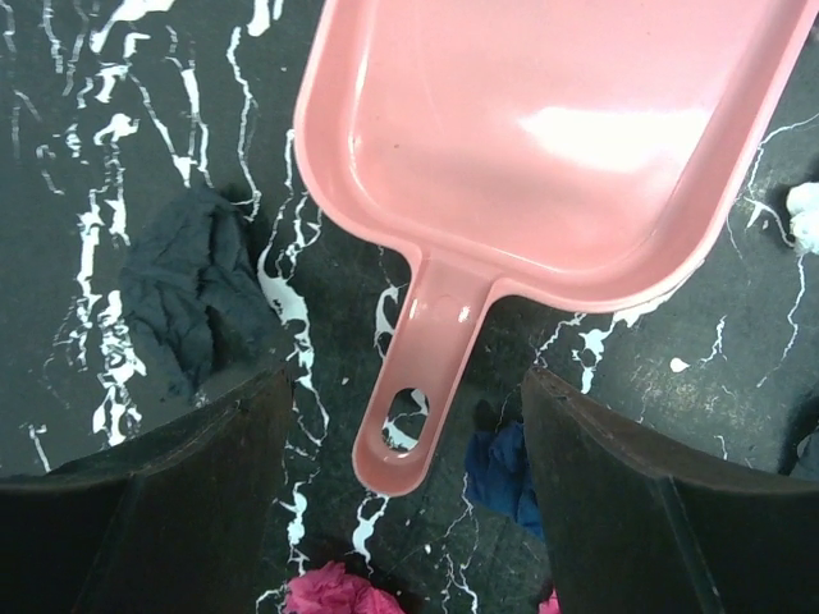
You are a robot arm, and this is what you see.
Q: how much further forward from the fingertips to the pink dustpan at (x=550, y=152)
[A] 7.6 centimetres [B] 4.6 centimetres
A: [A] 7.6 centimetres
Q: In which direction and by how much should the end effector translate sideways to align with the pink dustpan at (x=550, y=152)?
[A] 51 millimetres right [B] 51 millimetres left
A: [A] 51 millimetres right
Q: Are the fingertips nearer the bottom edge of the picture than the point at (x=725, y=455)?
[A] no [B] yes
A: [A] no
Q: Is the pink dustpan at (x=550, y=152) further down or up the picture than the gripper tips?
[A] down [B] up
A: [B] up
